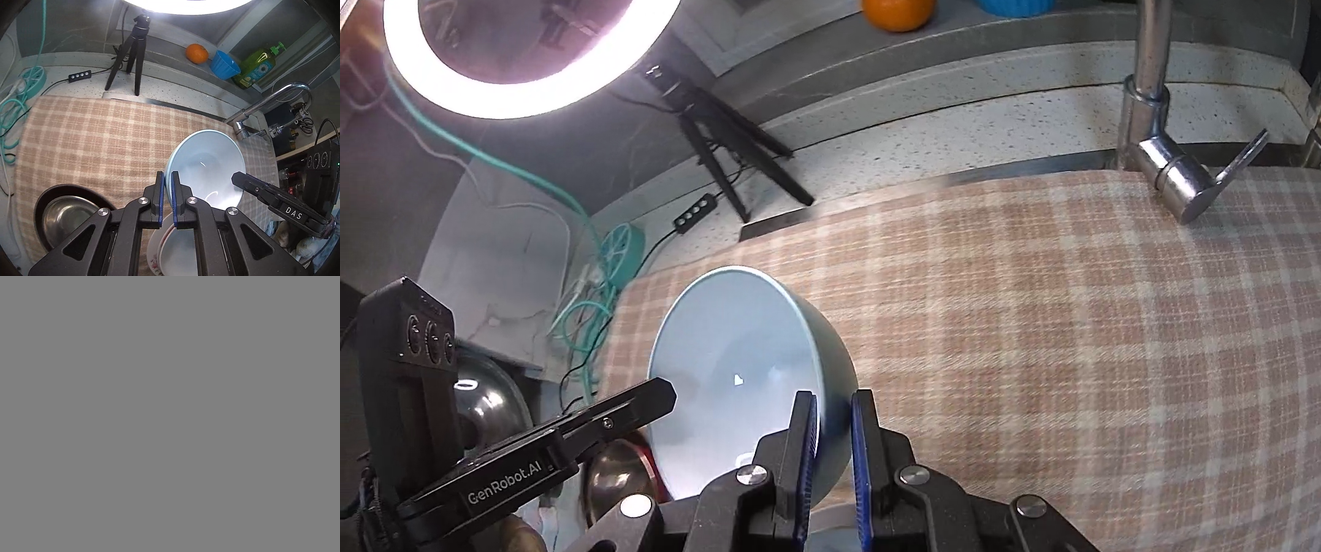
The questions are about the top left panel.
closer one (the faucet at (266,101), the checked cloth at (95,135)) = The checked cloth.
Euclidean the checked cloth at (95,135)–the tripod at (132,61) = 21.6 cm.
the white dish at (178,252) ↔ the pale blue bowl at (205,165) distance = 19.7 cm.
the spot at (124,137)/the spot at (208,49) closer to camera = The spot at (124,137).
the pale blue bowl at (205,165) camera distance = 16.2 cm.
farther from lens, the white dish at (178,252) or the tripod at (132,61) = The tripod.
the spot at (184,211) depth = 7.1 cm.
